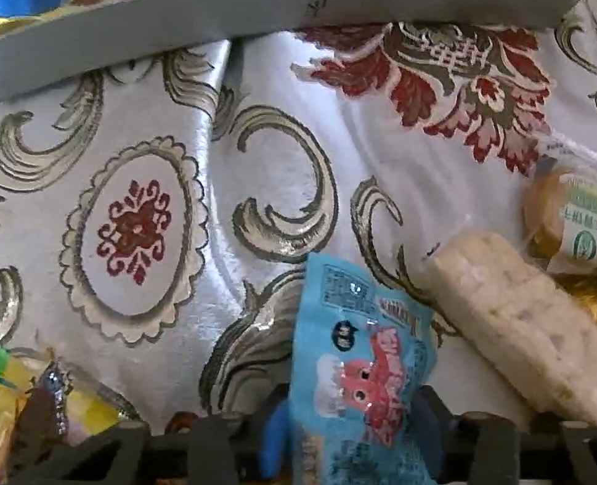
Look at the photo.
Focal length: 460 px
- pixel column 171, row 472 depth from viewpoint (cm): 8.6
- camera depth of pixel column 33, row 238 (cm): 16.5
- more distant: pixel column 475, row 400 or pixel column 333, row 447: pixel column 475, row 400
